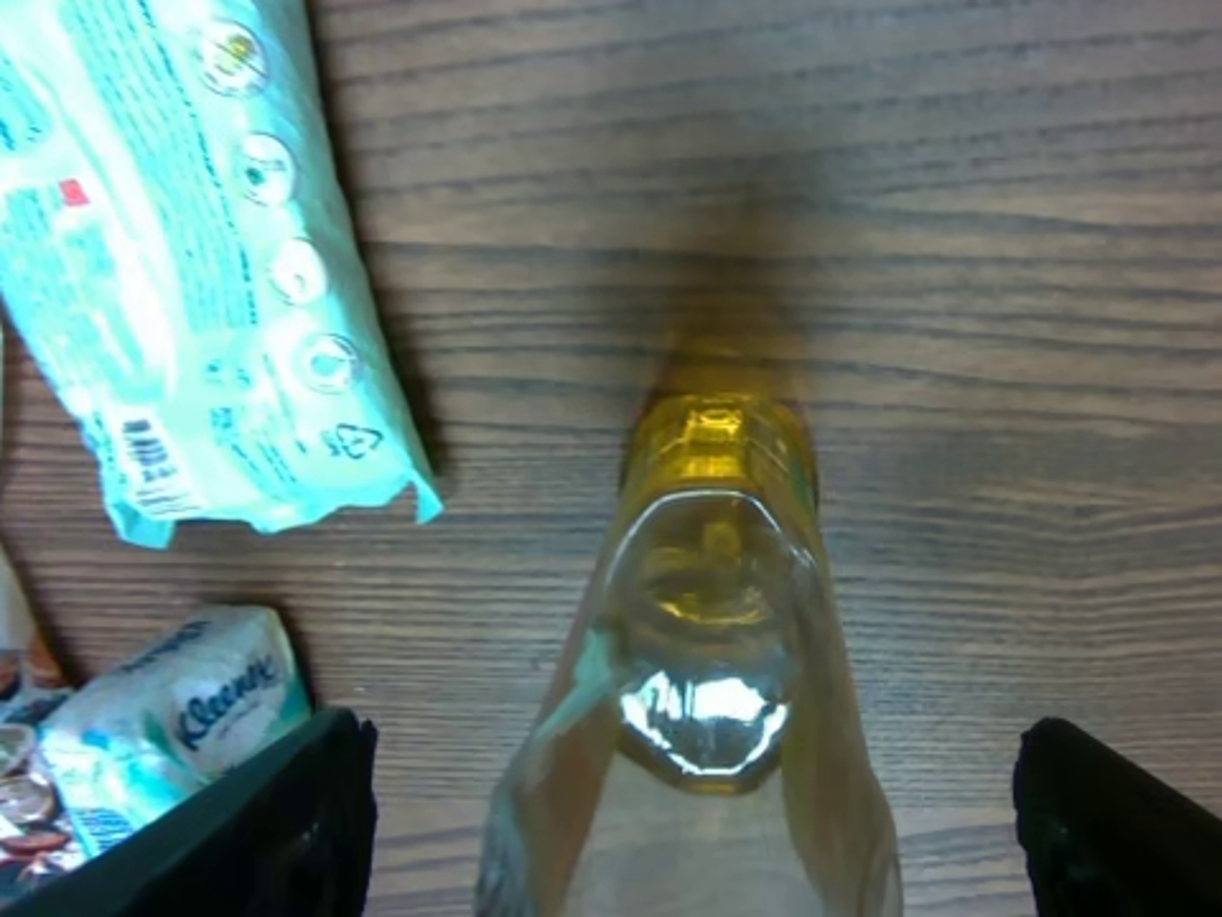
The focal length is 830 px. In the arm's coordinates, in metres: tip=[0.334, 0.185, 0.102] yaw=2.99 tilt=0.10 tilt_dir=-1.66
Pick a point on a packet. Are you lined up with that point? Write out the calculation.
Packet: at (126, 131)
Going straight down, the gripper lands at: (720, 454)
Offset right in the image ≈ -0.113 m
Offset up in the image ≈ 0.071 m
Image right, in the arm's axes = (cos(yaw), sin(yaw)) = (cos(2.99), sin(2.99)) = (-0.989, 0.151)
Image up, in the arm's axes = (-sin(yaw), cos(yaw)) = (-0.151, -0.989)
Move = offset right × image right + offset up × image up = -0.113 × (-0.989, 0.151) + 0.071 × (-0.151, -0.989) = (0.101, -0.087) m
New position = tip + move = (0.334, 0.185) + (0.101, -0.087) = (0.435, 0.098) m
Length of the move = √(0.101² + (-0.087)²) = 0.133 m
Lined up (within 0.02 m)? 0.133 ≥ 0.02, so no
